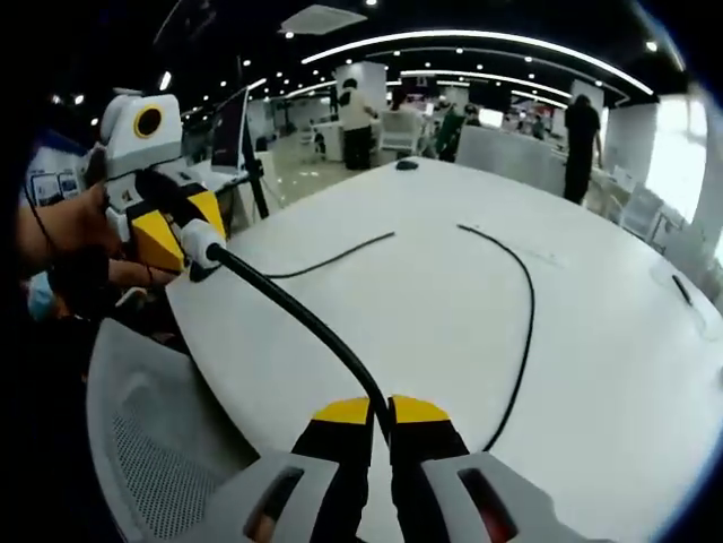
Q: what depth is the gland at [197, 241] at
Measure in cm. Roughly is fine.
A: Close to 9 centimeters.
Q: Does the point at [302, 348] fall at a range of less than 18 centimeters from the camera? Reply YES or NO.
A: NO
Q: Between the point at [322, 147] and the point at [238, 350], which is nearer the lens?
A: The point at [238, 350] sits closer.
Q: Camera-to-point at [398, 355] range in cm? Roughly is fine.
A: Estimated at 29 centimeters.
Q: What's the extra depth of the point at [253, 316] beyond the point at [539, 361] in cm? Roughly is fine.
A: 9 centimeters more distance.
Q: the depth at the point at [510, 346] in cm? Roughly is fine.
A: Its depth is about 28 centimeters.
